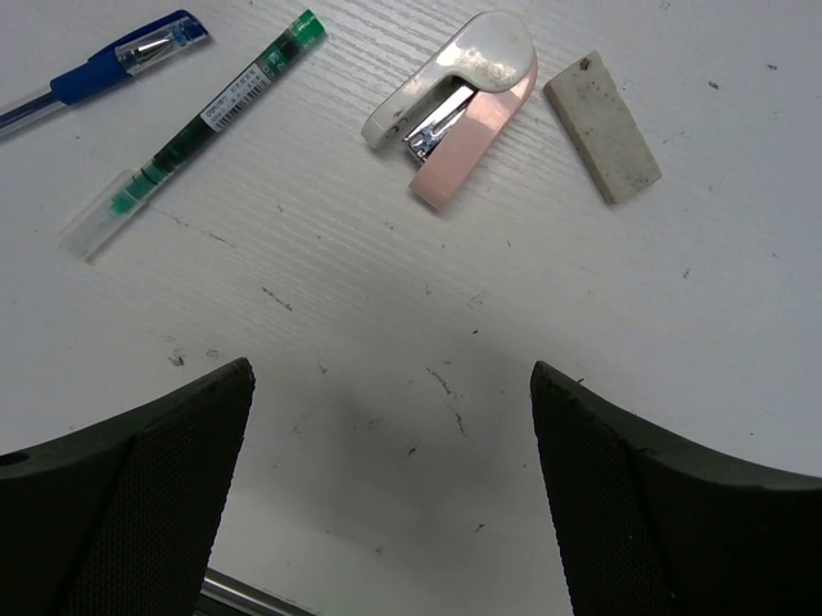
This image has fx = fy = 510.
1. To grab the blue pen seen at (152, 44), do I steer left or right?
left
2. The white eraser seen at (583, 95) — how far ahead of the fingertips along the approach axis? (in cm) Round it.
10
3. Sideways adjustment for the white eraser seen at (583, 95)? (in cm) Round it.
7 right
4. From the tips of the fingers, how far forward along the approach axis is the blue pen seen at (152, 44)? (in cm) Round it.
12
